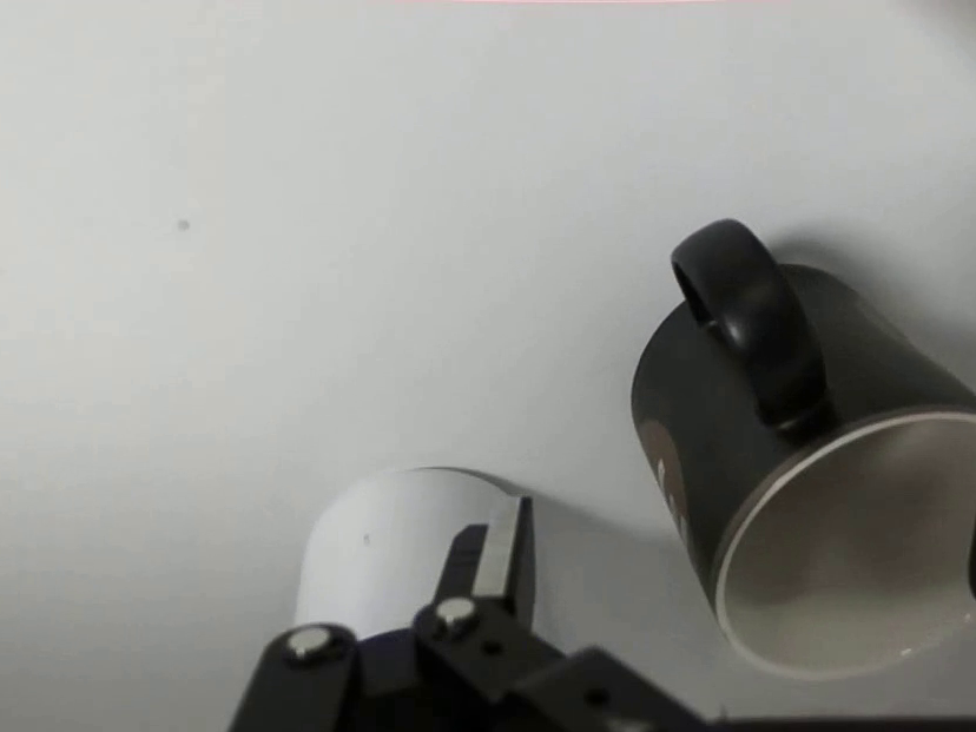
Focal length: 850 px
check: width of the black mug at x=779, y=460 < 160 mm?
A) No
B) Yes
B) Yes
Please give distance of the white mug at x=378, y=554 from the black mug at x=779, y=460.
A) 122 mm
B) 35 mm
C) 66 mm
A) 122 mm
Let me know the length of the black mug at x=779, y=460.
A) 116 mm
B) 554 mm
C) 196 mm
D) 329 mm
A) 116 mm
